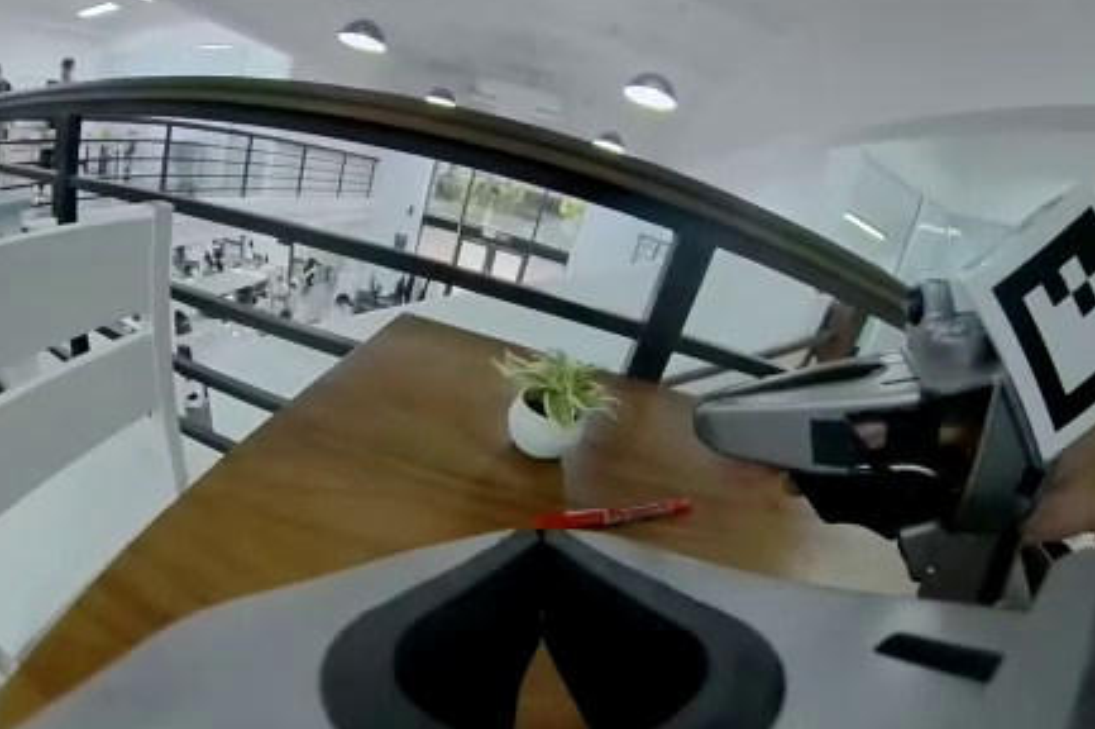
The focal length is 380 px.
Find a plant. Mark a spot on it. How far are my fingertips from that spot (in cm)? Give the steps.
Where the fingertips would meet: pixel (561, 516), depth ≈ 11.0 cm
Plant: pixel (567, 388), depth ≈ 28.3 cm
Ahead = object depth − fingertip depth = 28.3 − 11.0 = 17.3 cm
Right of the fingertips ≈ 1.7 cm
Down from the fingertips ≈ -1.8 cm
Straight-line distance = √(ahead² + right² + down²) = √(17.3² + 1.7² + (-1.8)²) = 17.5 cm
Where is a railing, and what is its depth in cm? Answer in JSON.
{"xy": [706, 224], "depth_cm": 50.3}
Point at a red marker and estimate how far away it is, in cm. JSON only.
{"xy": [572, 520], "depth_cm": 23.8}
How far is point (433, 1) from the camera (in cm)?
329.2
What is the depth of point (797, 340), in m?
2.10
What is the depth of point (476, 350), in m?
0.46
